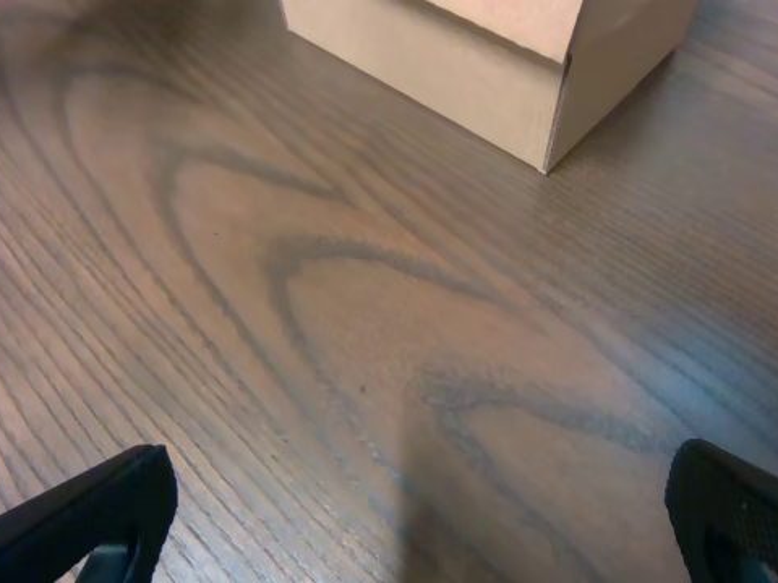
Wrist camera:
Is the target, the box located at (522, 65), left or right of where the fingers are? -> right
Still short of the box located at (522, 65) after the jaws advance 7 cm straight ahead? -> yes
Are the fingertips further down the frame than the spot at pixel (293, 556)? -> no
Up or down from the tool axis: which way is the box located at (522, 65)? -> up
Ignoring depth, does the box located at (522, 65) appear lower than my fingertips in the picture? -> no
